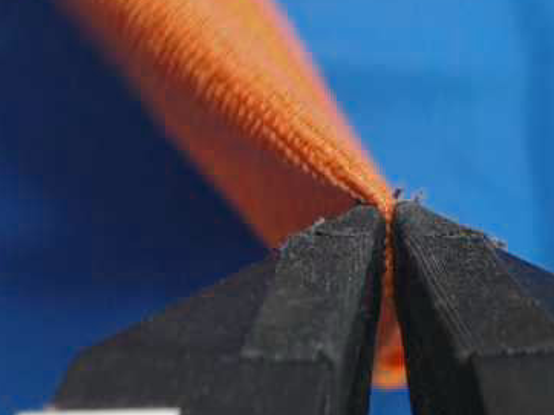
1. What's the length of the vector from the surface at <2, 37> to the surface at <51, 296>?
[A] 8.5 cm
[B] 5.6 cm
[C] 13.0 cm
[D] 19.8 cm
A
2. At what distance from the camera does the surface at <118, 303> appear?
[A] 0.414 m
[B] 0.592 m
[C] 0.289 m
C
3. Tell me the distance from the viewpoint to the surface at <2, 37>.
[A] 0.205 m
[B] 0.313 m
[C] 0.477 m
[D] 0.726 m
B
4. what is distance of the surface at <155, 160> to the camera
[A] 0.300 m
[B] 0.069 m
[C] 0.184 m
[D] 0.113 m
A
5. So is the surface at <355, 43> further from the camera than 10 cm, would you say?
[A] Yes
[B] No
A
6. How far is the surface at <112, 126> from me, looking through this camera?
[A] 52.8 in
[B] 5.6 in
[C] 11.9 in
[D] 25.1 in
C
